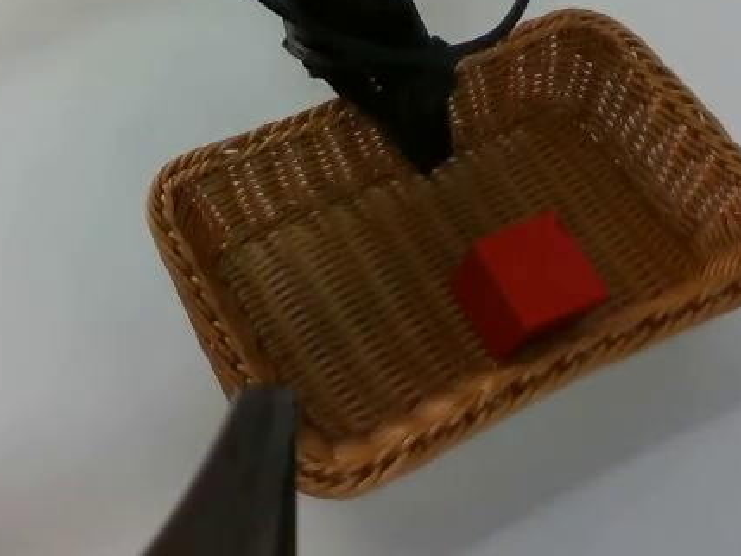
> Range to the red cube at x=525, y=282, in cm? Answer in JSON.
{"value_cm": 50.4}
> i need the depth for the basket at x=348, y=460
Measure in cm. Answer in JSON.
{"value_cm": 47.1}
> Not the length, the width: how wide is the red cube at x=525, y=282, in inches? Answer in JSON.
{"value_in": 2.6}
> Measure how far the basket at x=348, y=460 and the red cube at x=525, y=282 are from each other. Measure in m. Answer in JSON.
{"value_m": 0.120}
